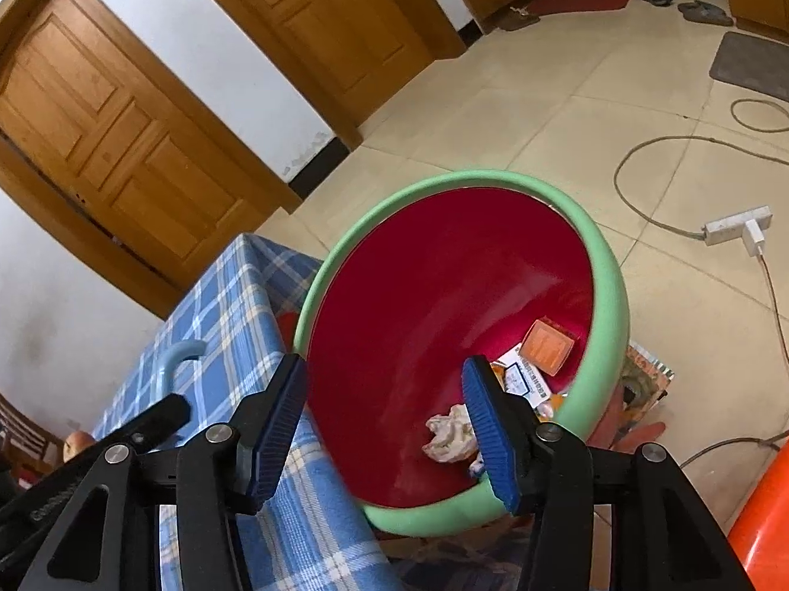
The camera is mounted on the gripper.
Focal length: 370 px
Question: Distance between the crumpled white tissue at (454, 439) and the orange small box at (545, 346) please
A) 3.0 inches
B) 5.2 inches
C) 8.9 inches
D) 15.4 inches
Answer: B

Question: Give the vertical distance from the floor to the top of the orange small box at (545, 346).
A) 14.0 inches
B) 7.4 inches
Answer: A

